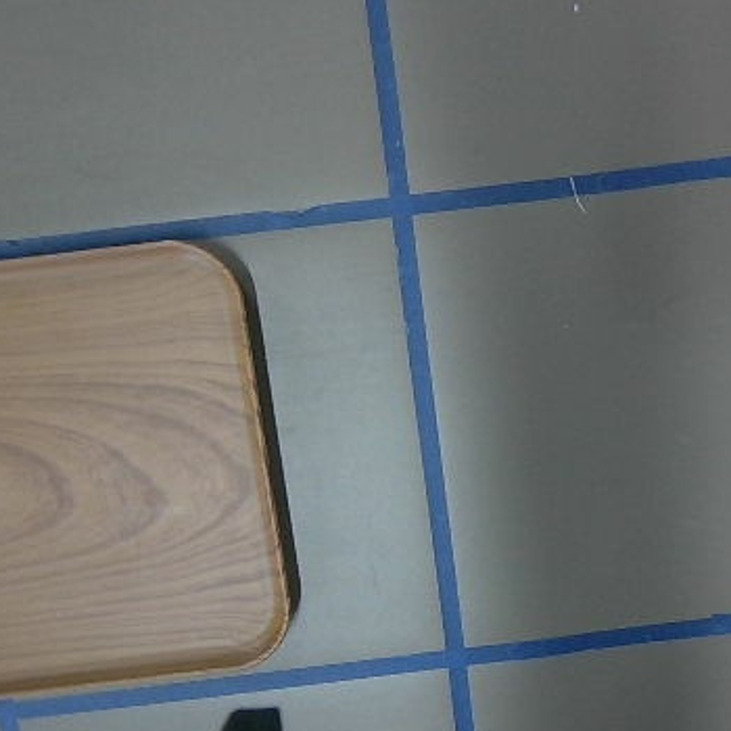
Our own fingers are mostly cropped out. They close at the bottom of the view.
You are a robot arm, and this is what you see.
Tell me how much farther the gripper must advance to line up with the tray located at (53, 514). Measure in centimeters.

33.4 centimeters

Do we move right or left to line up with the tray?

Left

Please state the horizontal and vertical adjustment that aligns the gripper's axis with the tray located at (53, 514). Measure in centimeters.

Left: 24.1 centimeters, down: 4.7 centimeters

